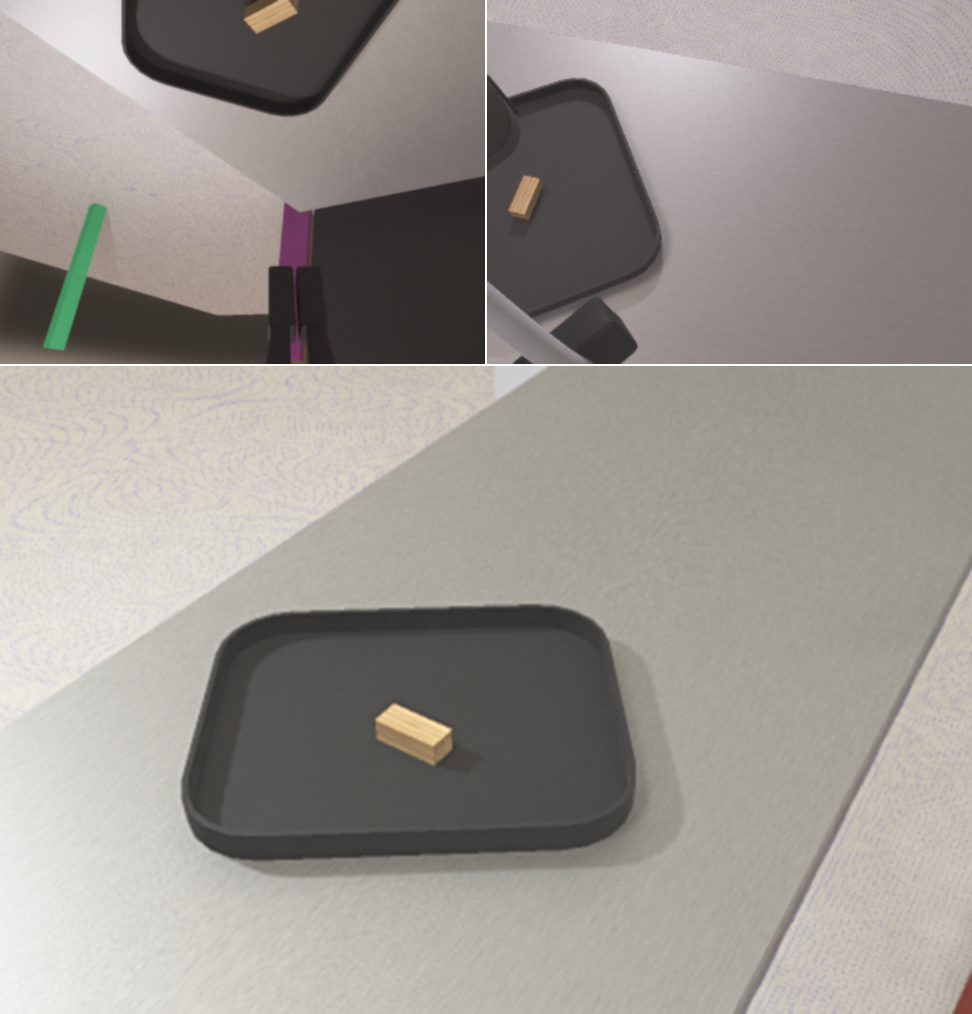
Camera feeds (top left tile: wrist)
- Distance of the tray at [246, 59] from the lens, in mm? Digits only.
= 457
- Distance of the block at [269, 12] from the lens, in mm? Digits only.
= 377
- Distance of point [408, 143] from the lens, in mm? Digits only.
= 560
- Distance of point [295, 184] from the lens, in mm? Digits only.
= 715
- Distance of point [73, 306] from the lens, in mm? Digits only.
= 2536
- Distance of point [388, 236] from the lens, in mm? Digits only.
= 745
